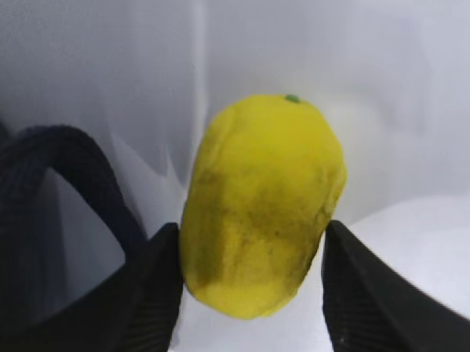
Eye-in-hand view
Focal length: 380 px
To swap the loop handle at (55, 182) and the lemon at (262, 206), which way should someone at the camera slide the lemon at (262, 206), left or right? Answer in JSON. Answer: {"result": "left"}
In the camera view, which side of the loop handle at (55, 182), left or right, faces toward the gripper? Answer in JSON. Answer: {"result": "right"}
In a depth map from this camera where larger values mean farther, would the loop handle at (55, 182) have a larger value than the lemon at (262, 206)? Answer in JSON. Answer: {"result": "yes"}
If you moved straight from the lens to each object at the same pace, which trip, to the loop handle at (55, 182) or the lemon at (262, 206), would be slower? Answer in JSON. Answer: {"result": "the loop handle"}
